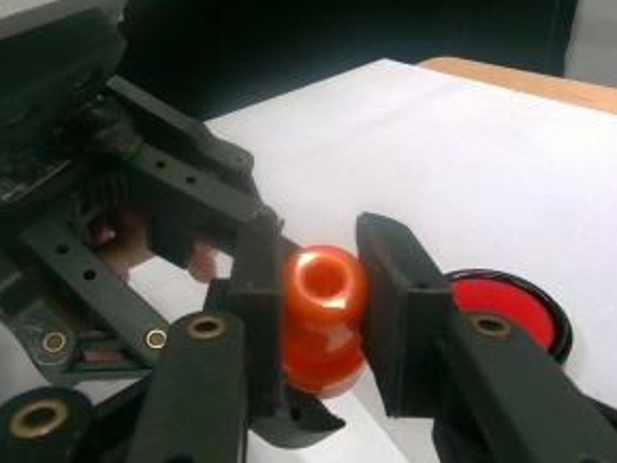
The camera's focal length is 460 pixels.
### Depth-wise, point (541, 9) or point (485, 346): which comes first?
point (485, 346)

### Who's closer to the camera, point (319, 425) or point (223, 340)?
point (223, 340)

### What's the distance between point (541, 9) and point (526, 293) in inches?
48.0

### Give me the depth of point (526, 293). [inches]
9.0

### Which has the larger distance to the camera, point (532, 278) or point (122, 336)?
point (532, 278)

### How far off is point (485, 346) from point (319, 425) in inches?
1.8

